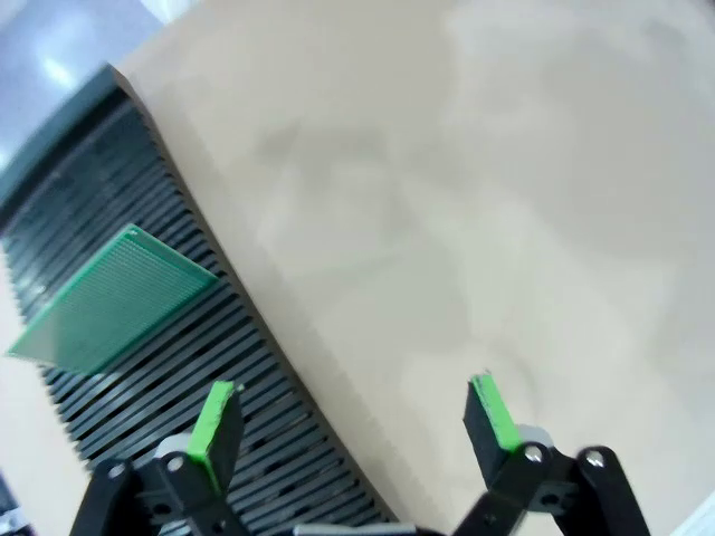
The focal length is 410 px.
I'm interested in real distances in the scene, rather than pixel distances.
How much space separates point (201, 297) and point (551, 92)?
27.2 cm

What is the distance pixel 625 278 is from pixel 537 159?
98 mm

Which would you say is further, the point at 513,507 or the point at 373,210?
the point at 373,210

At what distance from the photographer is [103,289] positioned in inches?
6.99

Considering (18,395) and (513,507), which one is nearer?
(513,507)

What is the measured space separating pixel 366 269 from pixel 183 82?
0.687 feet

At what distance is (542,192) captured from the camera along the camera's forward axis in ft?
0.783

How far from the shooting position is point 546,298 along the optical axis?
231 millimetres

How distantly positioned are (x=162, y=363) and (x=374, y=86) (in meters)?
0.229

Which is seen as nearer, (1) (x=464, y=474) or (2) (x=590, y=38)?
(1) (x=464, y=474)

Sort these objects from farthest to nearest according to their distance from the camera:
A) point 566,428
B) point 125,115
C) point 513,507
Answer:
1. point 125,115
2. point 566,428
3. point 513,507

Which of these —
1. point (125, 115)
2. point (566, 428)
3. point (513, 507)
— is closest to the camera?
point (513, 507)

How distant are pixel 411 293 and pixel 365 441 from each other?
0.309ft

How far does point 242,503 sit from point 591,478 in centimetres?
20.0

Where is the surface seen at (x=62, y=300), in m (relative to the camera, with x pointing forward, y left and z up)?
(0.163, 0.146, -0.013)

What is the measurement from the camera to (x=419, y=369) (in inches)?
9.20

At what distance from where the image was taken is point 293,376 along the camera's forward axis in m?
0.226

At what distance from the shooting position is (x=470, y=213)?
0.242 metres

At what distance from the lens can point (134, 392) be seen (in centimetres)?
22.4

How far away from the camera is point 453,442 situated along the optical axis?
226 millimetres

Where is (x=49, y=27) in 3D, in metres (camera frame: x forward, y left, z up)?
(0.575, 0.674, 0.541)

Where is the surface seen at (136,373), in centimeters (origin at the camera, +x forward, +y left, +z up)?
(22.6, 14.0, -6.3)

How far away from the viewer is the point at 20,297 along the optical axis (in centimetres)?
24.4
